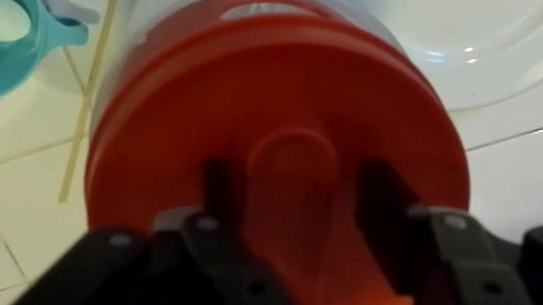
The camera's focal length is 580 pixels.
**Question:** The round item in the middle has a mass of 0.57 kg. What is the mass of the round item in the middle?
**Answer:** Its mass is 0.57 kg.

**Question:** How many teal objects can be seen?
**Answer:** Just one

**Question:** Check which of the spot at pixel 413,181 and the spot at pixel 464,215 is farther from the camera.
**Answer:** the spot at pixel 413,181

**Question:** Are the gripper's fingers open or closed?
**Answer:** Open

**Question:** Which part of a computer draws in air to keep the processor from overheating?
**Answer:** The cooling fan

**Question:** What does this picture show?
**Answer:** A black gripper is in front of a large round red object on a white tiled surface, with part of a teal item, a thin tan stick and a white dish around it.

